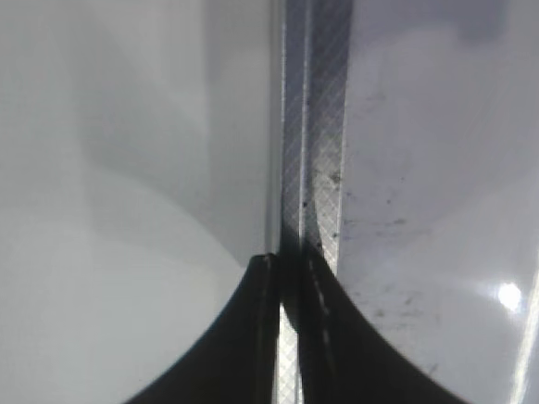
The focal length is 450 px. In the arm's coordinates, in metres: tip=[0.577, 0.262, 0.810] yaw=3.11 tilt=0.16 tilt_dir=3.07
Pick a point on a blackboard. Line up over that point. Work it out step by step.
Blackboard: pixel (509, 296)
Where the gripper would land: (286, 282)
Error right in the image ≈ 0.066 m
Error up in the image ≈ -0.010 m
Image right, in the arm's axes = (cos(yaw), sin(yaw)) = (cos(3.11), sin(3.11)) = (-1.000, 0.032)
Image up, in the arm's axes = (-sin(yaw), cos(yaw)) = (-0.032, -1.000)
Move = error right × image right + error up × image up = 0.066 × (-1.000, 0.032) + (-0.010) × (-0.032, -1.000) = (-0.066, 0.012) m
New position = tip + move = (0.577, 0.262) + (-0.066, 0.012) = (0.511, 0.274) m
Length of the move = √((-0.066)² + 0.012²) = 0.067 m
Lined up already (within 0.02 m)? 0.067 ≥ 0.02, so no
